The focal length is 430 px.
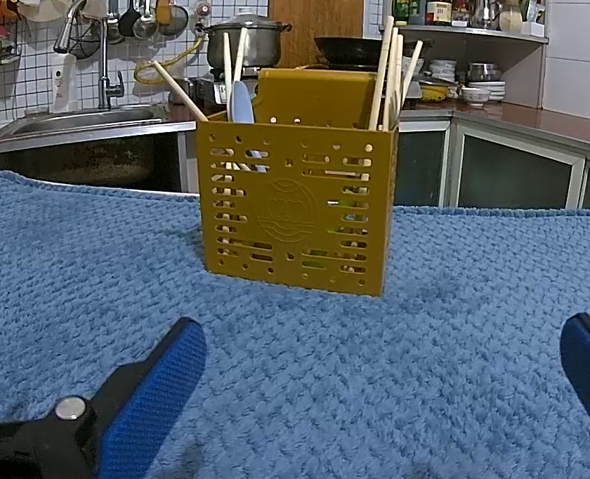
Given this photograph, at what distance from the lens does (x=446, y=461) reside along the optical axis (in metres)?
0.184

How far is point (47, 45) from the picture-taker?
1.300 metres

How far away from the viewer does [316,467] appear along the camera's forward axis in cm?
18.8

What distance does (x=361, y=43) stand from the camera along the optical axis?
4.391 feet

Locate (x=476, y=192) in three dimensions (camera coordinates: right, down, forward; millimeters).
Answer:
(607, -152, 1357)

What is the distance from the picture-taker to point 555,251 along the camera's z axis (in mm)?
382

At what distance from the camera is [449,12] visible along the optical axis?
1.534 m

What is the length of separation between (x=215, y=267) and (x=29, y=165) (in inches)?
37.59

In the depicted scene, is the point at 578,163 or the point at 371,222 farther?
the point at 578,163

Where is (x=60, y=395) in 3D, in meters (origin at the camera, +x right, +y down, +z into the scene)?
(-0.144, 0.095, 0.222)

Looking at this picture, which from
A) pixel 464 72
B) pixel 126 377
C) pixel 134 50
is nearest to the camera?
pixel 126 377

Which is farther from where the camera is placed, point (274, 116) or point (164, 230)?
point (164, 230)

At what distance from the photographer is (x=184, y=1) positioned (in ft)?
4.629

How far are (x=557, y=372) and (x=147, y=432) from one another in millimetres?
248

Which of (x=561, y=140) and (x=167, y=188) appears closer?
(x=561, y=140)

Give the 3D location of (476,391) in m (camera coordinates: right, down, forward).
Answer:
(0.101, 0.091, 0.225)

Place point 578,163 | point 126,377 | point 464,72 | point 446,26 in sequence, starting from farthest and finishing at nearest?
point 464,72 → point 446,26 → point 578,163 → point 126,377

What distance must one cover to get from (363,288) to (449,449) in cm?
15.7

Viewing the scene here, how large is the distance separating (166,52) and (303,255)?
142.1cm

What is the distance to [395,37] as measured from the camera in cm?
31.4

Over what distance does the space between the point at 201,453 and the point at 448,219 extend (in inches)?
14.71

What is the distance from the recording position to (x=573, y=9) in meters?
1.286

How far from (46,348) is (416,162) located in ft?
4.315
